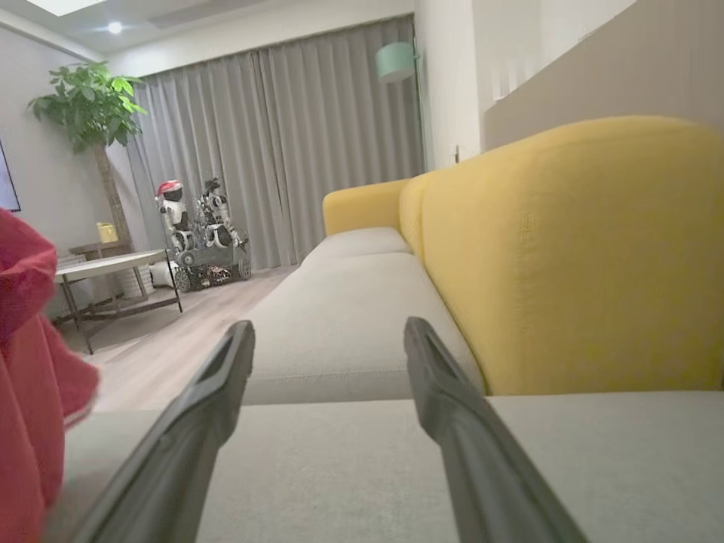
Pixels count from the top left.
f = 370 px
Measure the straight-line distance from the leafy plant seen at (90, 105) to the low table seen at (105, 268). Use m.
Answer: Around 1.814 meters.
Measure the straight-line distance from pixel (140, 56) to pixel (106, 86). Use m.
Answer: Around 0.825 meters.
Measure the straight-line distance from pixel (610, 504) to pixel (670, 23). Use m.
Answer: Around 0.744 meters.
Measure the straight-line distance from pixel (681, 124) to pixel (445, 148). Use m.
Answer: Around 2.212 meters.
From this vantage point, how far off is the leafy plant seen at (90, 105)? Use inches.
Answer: Around 112.4 inches.
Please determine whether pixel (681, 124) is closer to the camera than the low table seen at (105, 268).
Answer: Yes.
